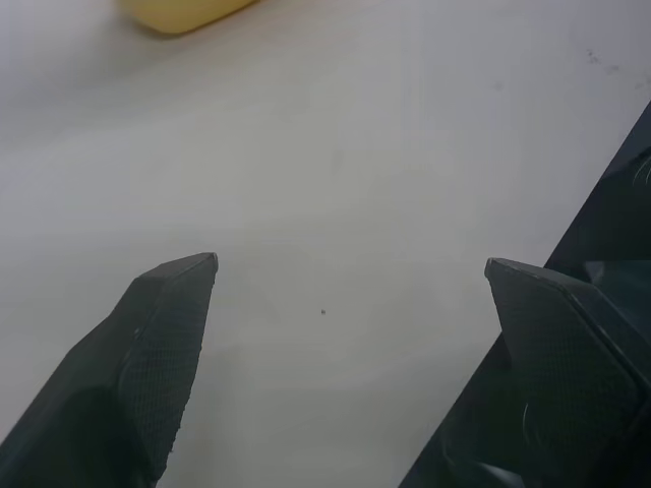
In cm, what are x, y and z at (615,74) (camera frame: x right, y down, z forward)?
(14.5, -8.5, 19.7)

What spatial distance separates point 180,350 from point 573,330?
0.230ft

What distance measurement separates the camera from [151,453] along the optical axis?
0.063 metres

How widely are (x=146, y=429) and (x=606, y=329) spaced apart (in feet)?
0.242

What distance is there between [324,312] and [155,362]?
0.069 metres

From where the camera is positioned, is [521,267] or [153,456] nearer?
[153,456]

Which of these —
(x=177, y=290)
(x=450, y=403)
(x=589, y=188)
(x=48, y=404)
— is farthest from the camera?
(x=589, y=188)

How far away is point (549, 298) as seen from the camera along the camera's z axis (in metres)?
0.073

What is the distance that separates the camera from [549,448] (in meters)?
0.070

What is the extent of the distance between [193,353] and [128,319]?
22mm

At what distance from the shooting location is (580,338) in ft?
0.215

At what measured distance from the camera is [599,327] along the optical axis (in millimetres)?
63

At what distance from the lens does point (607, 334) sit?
61 millimetres

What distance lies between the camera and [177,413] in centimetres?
7.4

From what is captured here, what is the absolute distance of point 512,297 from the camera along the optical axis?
0.282 feet

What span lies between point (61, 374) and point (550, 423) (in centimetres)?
8.0

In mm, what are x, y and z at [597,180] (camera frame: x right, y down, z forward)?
(114, -27, 166)

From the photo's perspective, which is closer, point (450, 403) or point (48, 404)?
point (48, 404)

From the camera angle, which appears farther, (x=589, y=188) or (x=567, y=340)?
(x=589, y=188)

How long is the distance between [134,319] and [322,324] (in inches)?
2.77

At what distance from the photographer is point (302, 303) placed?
130 millimetres

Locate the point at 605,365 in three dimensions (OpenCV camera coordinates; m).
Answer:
(0.043, 0.018, 0.060)

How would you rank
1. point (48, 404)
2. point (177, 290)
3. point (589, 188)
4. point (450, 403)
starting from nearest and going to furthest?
1. point (48, 404)
2. point (177, 290)
3. point (450, 403)
4. point (589, 188)
